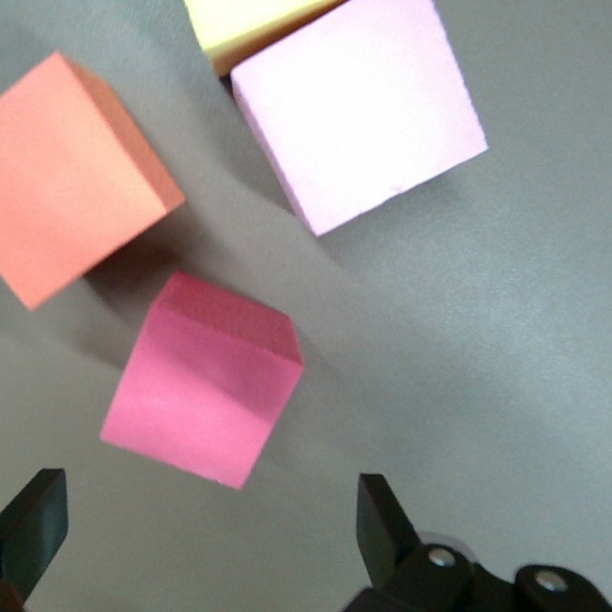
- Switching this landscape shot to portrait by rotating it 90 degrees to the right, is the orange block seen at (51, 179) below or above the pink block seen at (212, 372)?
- Above.
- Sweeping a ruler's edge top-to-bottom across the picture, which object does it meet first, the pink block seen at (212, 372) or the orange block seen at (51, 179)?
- The orange block.
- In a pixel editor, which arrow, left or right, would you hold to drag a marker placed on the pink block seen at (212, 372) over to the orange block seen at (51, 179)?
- Left.
